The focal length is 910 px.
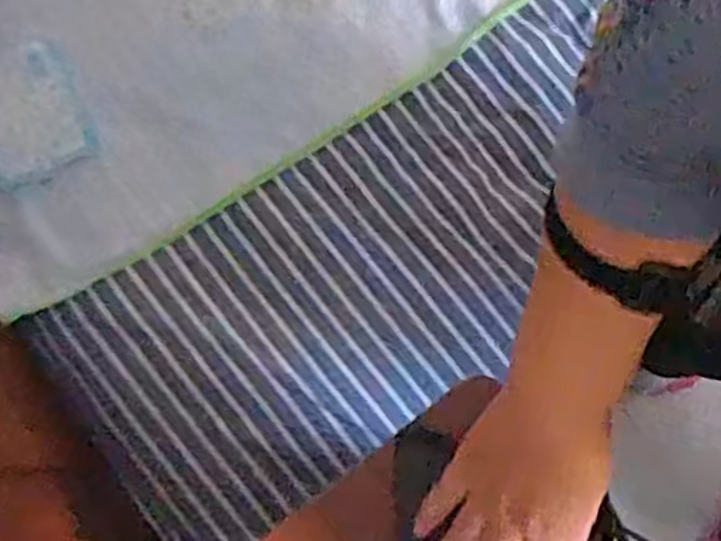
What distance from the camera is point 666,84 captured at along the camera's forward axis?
32.6 cm

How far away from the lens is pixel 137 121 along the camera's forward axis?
0.87 metres

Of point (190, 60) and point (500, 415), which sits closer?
point (500, 415)

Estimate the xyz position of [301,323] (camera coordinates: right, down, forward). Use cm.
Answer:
(-5.4, 4.9, 84.6)

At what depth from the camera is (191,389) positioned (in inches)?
33.35

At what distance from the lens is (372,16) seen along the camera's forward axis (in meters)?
0.89

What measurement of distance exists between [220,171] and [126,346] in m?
0.18

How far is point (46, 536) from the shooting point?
0.65 meters

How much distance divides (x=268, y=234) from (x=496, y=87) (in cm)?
26.1

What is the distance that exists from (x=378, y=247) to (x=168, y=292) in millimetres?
198

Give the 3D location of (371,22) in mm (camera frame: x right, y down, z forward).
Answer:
(11, -244, 894)

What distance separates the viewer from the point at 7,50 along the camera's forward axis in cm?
88.8

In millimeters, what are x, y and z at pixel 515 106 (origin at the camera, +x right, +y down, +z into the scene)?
(149, -159, 871)

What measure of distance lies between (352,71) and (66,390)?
398mm

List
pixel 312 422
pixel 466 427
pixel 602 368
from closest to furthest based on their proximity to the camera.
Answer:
pixel 602 368
pixel 466 427
pixel 312 422

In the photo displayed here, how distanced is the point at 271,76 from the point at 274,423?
329 mm

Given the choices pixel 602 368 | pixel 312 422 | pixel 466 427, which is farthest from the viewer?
pixel 312 422

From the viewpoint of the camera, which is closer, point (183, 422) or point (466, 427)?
point (466, 427)

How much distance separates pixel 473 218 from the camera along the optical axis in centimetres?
85.5

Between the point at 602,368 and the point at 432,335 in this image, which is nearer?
the point at 602,368

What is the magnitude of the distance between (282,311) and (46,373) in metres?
0.22

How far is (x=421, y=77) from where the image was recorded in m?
0.88

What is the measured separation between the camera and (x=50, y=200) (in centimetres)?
86.4
